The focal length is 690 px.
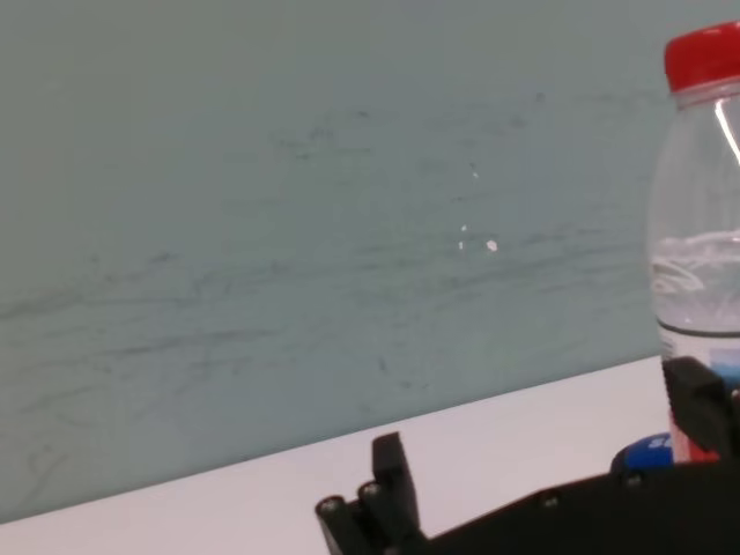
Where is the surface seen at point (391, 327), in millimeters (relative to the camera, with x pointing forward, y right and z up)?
(543, 10, -29)

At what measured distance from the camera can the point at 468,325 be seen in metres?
0.560

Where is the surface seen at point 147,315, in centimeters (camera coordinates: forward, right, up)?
(49.6, -16.4, -1.8)

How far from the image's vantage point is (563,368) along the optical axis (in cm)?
58.9

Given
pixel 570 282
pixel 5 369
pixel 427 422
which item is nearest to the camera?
pixel 5 369

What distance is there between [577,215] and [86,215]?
1.226 ft

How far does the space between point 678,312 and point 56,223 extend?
1.302ft

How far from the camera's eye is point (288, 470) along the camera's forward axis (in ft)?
1.628

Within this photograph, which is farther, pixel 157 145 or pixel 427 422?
pixel 427 422

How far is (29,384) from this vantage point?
48.3cm

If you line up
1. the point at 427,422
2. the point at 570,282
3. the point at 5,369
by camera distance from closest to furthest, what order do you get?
1. the point at 5,369
2. the point at 427,422
3. the point at 570,282

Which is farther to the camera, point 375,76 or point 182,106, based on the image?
point 375,76

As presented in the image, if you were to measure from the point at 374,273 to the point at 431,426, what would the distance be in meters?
0.125

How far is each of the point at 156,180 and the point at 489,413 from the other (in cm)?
29.9

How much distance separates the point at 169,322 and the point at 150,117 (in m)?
0.143

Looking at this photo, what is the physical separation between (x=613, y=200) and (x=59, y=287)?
0.429 metres

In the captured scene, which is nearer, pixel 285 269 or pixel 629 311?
pixel 285 269

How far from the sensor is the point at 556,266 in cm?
57.2

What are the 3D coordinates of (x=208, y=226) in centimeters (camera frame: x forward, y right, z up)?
(49.7, -12.1, 4.6)

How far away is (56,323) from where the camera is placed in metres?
0.481

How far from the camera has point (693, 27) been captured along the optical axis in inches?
22.46

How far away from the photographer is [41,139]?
0.461 metres

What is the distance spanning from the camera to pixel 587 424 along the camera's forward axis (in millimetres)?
489
